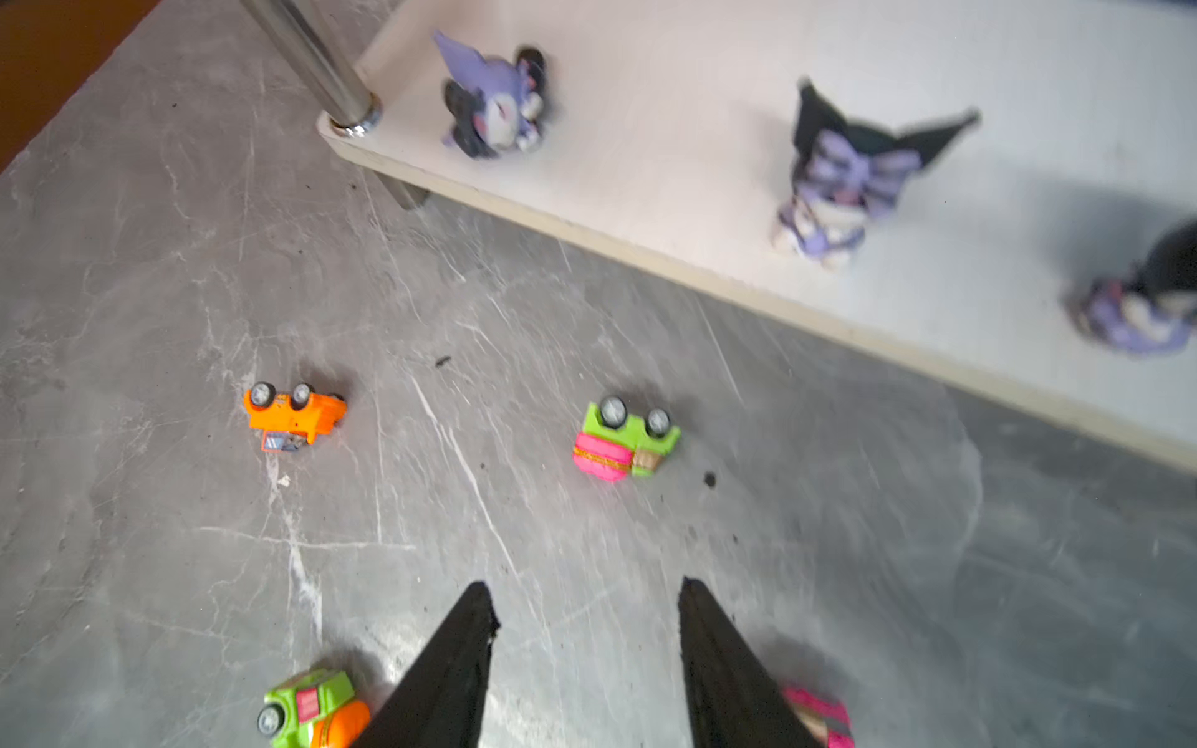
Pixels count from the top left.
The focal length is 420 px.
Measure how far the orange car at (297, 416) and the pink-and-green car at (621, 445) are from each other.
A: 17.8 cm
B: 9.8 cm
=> A
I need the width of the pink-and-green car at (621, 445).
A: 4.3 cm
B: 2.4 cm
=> A
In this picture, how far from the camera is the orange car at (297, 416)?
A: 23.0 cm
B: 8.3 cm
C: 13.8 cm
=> A
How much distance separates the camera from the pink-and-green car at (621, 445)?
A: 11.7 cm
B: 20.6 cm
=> B
